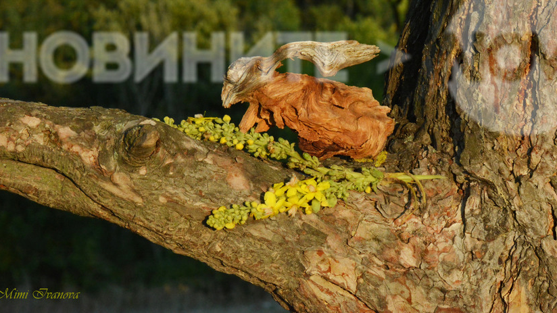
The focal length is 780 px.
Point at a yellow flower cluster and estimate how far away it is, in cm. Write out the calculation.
Position in the image: (295, 188)
Opposite edges: (165, 123), (423, 200)
Size in the image = √((423 - 165)² + (200 - 123)²) = 269 px
True size ≈ 26.4 cm
Depth = focal length × true size / size in the image = 780 × 26.4 / 269 = 76.6 cm
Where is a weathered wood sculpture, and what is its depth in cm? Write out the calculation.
Position in the image: (311, 99)
Opposite edges: (227, 72), (393, 126)
Size in the image = √((393 - 227)² + (126 - 72)²) = 175 px
True size ≈ 18.4 cm
Depth = focal length × true size / size in the image = 780 × 18.4 / 175 = 82.0 cm
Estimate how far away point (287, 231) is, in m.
0.75
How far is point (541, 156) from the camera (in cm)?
75.2
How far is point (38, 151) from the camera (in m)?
0.72
